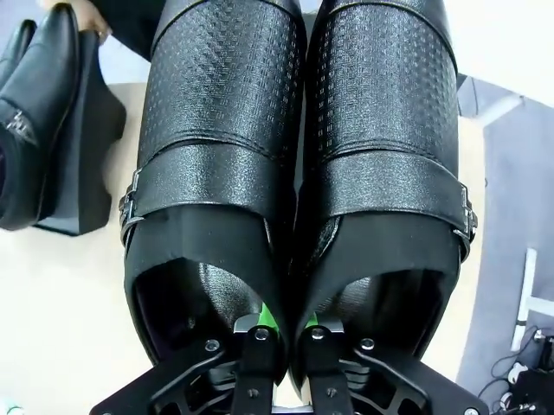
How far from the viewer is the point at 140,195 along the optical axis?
11.8 centimetres

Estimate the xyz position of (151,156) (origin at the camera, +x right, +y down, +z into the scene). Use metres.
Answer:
(-0.053, -0.024, 0.122)

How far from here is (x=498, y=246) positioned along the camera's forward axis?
1072 mm

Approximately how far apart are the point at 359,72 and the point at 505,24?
51.3cm

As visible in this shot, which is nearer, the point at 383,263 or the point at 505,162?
the point at 383,263

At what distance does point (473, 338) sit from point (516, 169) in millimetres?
757

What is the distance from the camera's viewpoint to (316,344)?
0.104 m

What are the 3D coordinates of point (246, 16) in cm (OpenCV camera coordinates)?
(-1.4, -8.6, 11.7)

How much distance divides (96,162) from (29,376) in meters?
0.412

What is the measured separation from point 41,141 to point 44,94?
5.2 centimetres

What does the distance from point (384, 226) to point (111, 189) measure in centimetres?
38.2

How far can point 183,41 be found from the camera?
0.121 meters

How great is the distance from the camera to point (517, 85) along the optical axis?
35.6 cm

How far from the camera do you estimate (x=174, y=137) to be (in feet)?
0.384

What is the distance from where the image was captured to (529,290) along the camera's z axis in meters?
1.025

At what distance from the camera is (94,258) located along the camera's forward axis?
0.374 metres

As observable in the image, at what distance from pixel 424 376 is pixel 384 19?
0.140 m

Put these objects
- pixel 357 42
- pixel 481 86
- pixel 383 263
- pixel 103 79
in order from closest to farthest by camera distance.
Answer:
pixel 383 263 < pixel 357 42 < pixel 103 79 < pixel 481 86

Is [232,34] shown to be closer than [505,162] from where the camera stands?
Yes

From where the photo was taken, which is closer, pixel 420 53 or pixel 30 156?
pixel 420 53

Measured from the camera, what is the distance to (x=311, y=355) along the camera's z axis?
0.322ft

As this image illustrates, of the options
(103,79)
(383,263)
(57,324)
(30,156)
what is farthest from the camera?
(57,324)

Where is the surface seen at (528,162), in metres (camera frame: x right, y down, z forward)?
(1.142, -0.238, 1.087)
